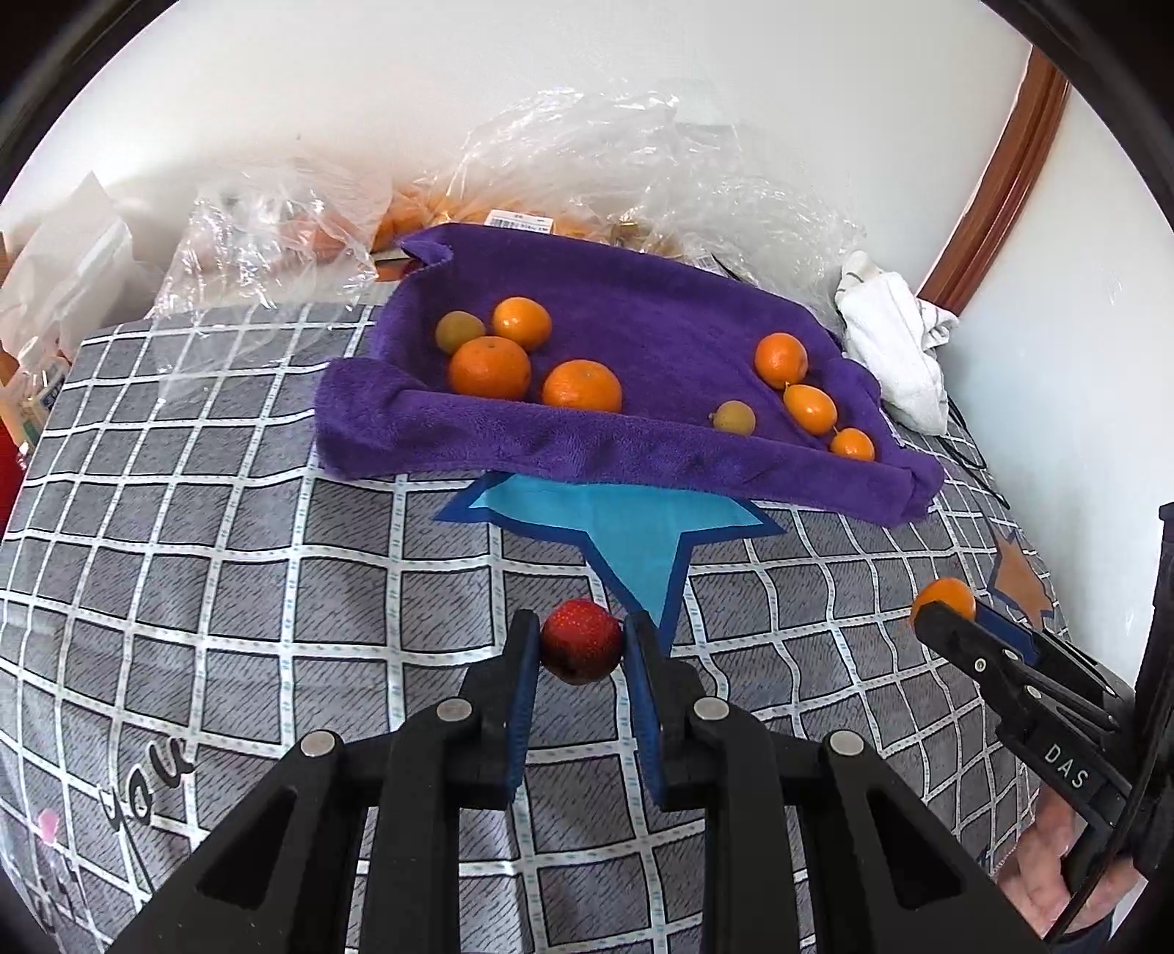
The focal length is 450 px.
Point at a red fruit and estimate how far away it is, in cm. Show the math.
Pixel: (580, 634)
Endpoints: (549, 617), (613, 668)
Apparent size = √((613 − 549)² + (668 − 617)²) = 82 px
True size ≈ 2.1 cm
Distance from the camera = focal length × true size / apparent size = 450 × 2.1 / 82 = 11.5 cm
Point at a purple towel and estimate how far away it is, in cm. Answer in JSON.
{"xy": [679, 332], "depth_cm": 31.5}
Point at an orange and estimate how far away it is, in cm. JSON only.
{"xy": [486, 365], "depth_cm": 20.2}
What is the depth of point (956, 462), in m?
0.372
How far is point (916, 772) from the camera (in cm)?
15.7
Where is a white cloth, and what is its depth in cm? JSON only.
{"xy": [894, 332], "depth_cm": 33.9}
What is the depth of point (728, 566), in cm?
21.1
